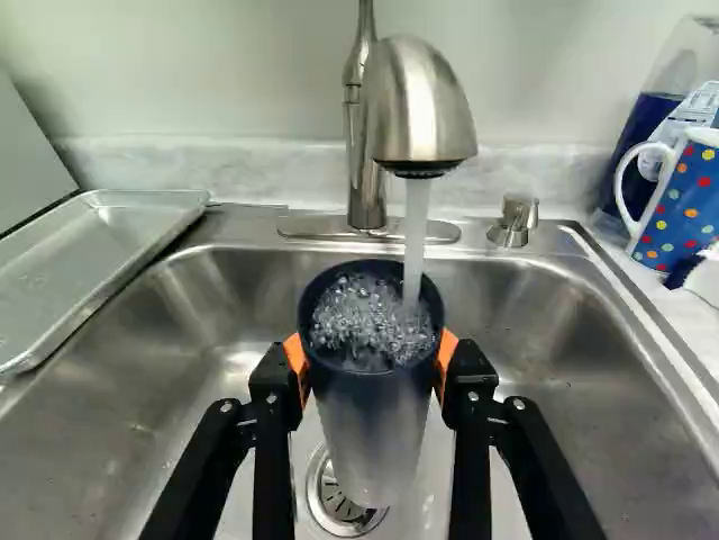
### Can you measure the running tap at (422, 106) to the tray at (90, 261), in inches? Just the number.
17.9

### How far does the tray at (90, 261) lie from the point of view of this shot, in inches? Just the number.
13.6

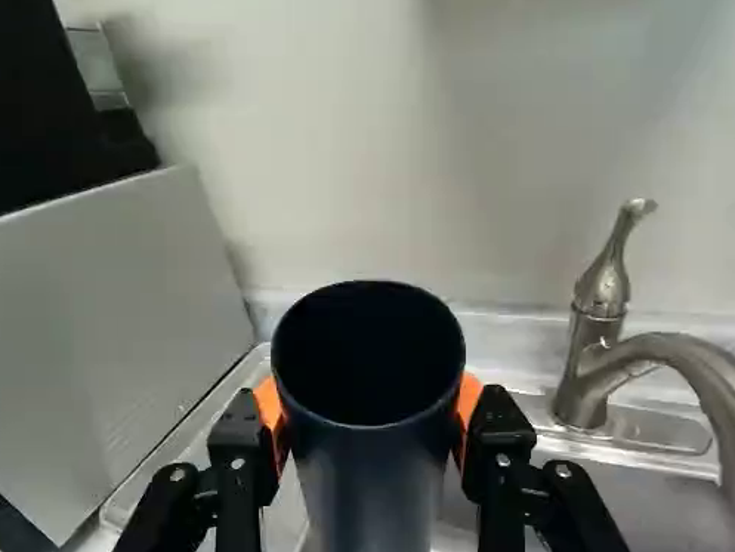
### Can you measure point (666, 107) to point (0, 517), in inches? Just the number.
28.0

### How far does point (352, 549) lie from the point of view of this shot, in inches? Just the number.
5.3

